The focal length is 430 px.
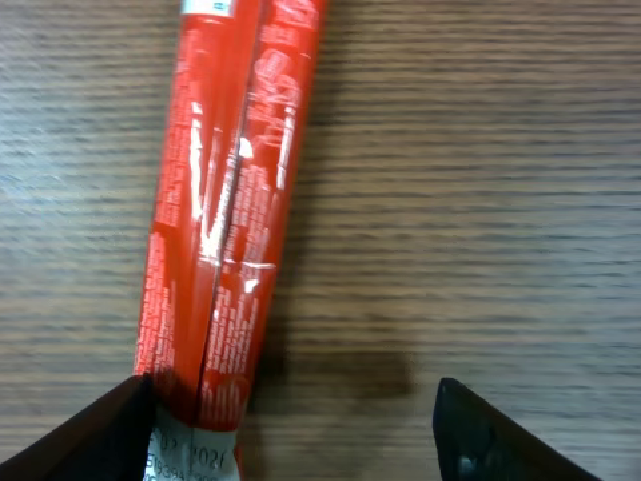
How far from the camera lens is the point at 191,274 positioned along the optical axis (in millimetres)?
85

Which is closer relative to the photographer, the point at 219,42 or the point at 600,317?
the point at 219,42

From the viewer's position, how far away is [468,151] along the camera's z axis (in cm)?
10.1

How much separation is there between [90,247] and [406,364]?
0.080 meters

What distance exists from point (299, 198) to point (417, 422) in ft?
0.202

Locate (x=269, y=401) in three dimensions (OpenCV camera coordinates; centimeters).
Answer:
(-1.3, 3.9, 10.5)

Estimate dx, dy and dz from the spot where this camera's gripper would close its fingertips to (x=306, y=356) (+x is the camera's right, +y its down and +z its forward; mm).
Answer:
(3, -7, 9)

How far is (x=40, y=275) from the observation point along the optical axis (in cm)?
9.8

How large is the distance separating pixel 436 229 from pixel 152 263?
64mm

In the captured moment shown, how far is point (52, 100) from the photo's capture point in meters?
0.095

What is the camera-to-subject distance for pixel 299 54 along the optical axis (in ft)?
0.276

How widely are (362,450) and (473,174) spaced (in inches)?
2.82

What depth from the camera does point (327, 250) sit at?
0.102 metres

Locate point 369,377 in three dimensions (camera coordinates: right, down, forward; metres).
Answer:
(0.012, 0.033, 0.105)

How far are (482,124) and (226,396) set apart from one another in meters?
0.082

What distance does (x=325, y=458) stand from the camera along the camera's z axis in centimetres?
10.7

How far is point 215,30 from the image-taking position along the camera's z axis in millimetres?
82

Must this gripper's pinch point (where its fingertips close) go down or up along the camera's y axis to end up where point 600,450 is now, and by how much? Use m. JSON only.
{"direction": "down", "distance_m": 0.017}

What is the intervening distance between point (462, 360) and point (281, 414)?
0.150 ft

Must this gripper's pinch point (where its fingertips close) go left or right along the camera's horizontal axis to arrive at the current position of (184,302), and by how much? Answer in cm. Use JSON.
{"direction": "left", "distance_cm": 2.1}

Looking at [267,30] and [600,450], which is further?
[600,450]

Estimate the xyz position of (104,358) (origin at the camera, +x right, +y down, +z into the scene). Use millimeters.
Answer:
(-52, 29, 101)

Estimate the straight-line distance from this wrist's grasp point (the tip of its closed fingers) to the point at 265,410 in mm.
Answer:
14

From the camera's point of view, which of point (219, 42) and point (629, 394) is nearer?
point (219, 42)

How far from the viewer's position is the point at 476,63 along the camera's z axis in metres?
0.100
